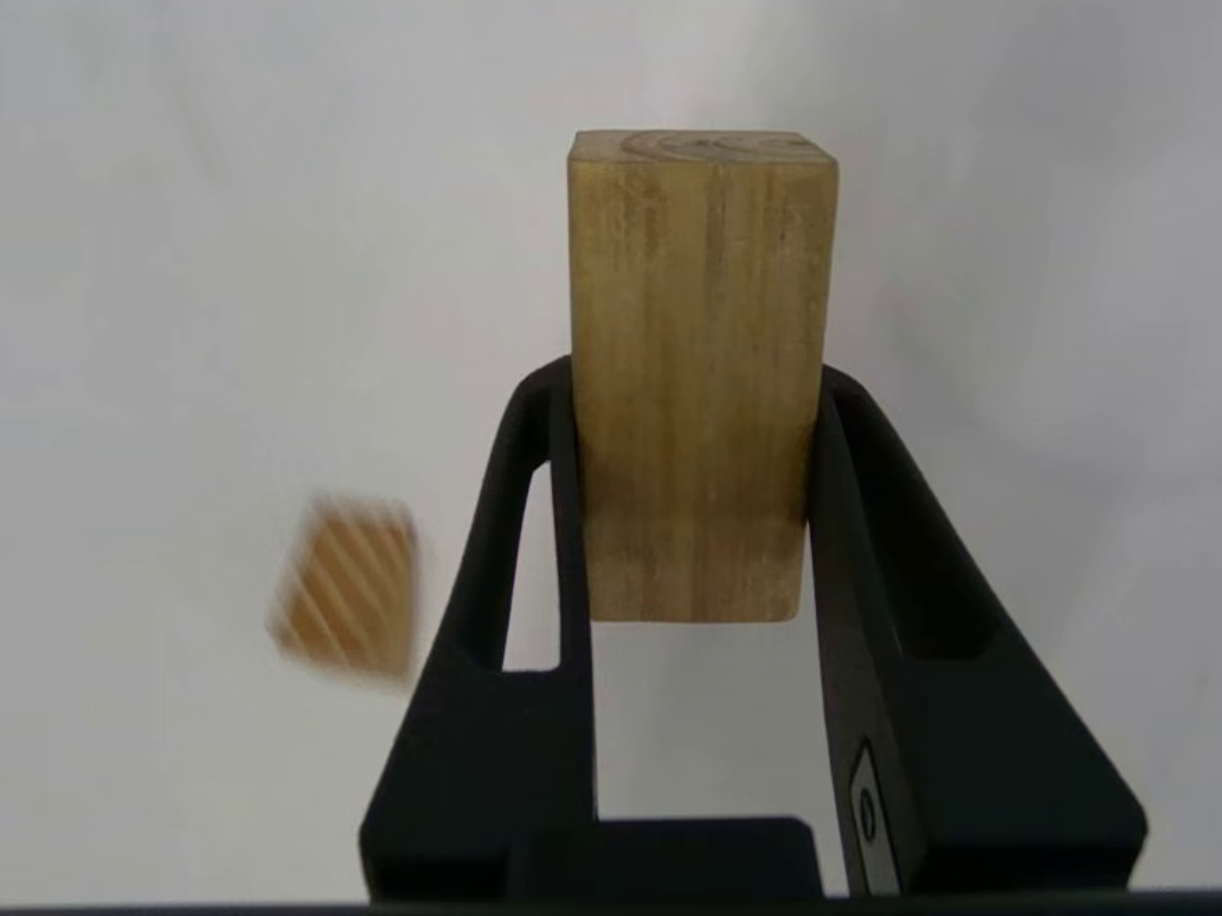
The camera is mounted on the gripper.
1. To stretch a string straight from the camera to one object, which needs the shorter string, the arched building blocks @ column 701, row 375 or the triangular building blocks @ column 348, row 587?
the arched building blocks
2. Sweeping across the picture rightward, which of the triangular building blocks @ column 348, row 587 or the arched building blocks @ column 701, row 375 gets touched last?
the arched building blocks
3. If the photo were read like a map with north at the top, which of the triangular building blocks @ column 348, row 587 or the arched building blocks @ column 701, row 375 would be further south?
the triangular building blocks
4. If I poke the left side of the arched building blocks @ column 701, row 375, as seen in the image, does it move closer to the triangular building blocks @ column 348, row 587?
no
